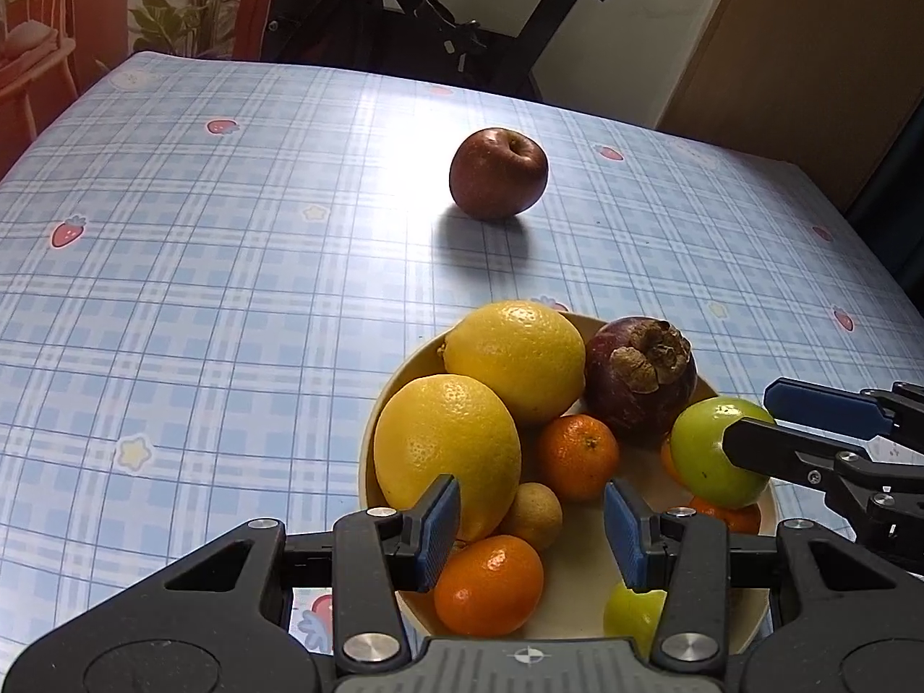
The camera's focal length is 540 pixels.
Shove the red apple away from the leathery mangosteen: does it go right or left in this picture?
Left

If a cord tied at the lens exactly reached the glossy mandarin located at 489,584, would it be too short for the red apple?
Yes

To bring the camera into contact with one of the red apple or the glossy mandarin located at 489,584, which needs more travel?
The red apple

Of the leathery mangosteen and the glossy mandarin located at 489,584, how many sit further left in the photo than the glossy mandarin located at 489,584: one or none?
None

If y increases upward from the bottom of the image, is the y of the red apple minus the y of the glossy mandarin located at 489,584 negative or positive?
Positive

